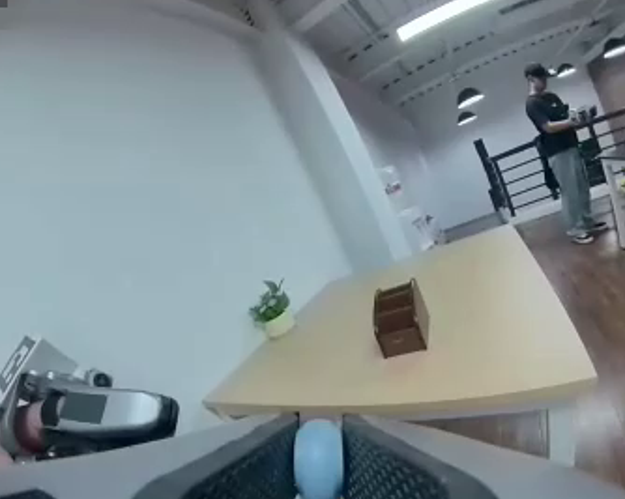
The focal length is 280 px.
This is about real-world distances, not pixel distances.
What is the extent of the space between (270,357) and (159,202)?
0.685 metres

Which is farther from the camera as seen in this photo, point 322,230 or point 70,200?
point 322,230

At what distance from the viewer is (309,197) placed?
71.40 inches

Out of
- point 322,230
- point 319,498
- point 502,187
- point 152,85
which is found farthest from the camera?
point 502,187

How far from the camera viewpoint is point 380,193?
2.188 metres

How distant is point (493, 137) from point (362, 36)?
10.769 feet

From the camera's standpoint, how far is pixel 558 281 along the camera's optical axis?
1.644 meters

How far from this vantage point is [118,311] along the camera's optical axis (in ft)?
2.413

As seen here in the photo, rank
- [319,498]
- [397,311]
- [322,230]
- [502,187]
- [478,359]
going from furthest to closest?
[502,187] > [322,230] > [397,311] > [478,359] > [319,498]

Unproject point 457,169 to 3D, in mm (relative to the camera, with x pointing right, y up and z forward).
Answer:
(2791, 1602, 5054)

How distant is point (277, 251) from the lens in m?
1.387

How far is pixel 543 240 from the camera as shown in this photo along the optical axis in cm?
239.8

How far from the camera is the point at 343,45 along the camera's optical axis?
10.082 ft

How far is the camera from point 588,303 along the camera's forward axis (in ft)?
4.118

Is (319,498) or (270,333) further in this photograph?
(270,333)

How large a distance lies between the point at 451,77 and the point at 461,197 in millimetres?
2247

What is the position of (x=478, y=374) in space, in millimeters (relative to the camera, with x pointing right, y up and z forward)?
(285, -213, 414)

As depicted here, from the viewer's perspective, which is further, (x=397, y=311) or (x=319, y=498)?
(x=397, y=311)

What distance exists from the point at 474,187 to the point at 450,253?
479.9 cm

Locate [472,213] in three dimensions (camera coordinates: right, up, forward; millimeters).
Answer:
(3134, 740, 5105)

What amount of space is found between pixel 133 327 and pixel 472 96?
17.211 ft

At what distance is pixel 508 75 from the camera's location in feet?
13.830

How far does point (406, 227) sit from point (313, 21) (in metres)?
1.886
